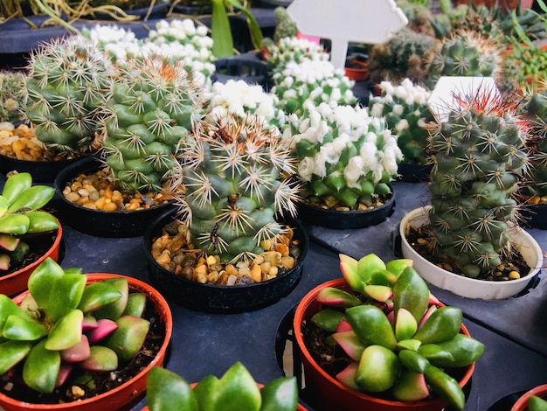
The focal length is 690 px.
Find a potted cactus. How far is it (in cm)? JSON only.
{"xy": [475, 203], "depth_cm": 38.9}
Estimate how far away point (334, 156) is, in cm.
44.0
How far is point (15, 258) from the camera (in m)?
0.38
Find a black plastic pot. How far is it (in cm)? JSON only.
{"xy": [220, 292], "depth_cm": 36.7}
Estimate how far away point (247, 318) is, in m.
0.38
